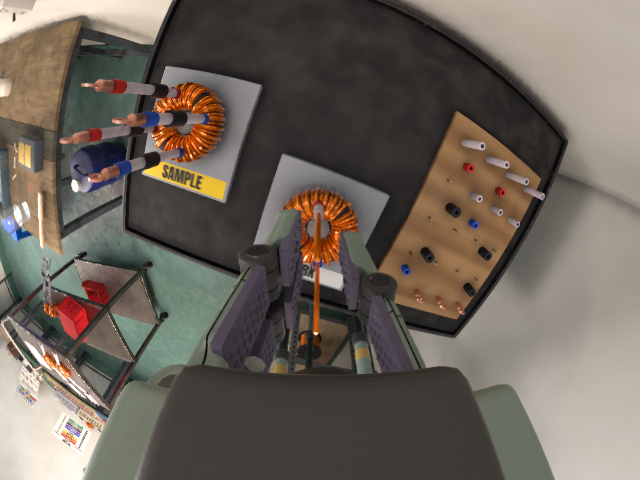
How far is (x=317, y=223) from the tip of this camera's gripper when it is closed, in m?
0.10

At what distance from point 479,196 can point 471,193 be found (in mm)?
18

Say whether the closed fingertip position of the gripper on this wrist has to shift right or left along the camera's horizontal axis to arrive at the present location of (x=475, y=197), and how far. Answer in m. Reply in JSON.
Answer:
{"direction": "right", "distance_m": 0.219}

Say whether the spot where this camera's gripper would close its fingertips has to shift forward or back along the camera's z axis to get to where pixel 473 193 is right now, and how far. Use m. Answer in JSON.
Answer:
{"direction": "forward", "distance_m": 0.177}

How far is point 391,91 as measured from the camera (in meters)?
0.27

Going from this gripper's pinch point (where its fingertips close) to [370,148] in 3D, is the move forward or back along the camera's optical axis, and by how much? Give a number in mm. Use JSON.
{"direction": "forward", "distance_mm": 172}

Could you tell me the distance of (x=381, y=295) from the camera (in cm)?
9.2

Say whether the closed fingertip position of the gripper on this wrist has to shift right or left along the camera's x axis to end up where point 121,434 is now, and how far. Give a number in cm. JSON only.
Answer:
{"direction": "left", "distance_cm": 3.5}

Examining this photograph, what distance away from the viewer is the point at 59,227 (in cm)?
60.4

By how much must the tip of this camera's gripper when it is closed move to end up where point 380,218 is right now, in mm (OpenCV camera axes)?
(85, -41, 213)

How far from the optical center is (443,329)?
44.5 centimetres

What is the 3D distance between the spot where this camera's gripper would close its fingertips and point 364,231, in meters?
0.22

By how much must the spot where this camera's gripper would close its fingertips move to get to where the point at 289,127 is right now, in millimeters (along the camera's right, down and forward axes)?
(-39, -153, 161)

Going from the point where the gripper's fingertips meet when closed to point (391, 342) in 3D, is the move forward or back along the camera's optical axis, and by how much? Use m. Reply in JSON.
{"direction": "back", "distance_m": 0.062}

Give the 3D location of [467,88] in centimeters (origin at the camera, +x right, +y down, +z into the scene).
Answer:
(20.5, -21.1, 26.0)

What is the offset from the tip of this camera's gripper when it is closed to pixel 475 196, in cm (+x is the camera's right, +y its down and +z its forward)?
(22.0, -7.2, 17.0)

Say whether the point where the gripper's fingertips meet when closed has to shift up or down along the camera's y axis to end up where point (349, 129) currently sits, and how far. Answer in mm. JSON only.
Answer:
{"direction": "up", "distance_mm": 151}

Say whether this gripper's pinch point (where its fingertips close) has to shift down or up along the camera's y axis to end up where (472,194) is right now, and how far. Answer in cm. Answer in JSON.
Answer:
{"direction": "up", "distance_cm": 7.6}
